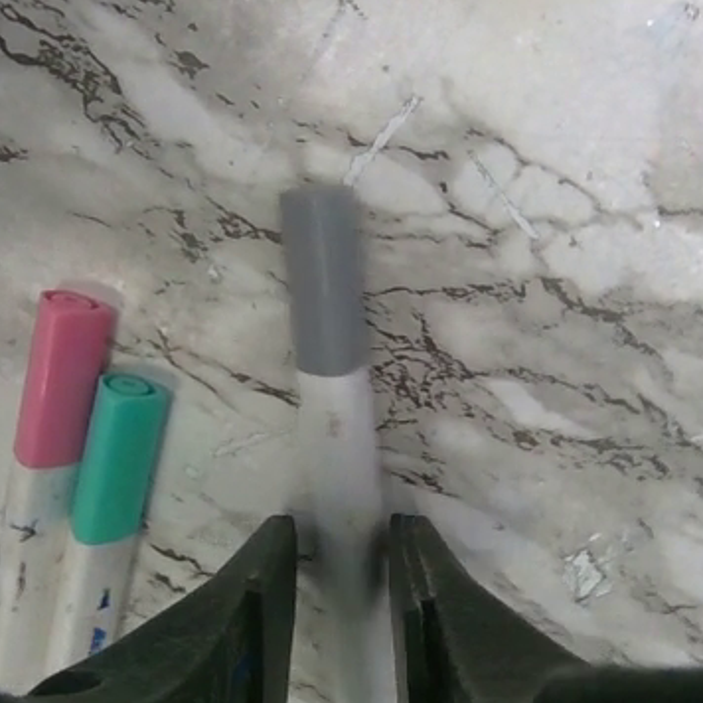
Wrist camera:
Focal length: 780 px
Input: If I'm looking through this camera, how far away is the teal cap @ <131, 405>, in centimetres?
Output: 13.8cm
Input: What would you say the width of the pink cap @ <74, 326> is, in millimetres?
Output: 12mm
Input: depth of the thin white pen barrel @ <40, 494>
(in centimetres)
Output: 14.2cm
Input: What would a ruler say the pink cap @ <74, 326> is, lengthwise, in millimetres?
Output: 32mm
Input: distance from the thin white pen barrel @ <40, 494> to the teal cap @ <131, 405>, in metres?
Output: 0.025m
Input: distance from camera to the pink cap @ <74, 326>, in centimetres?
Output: 13.4cm
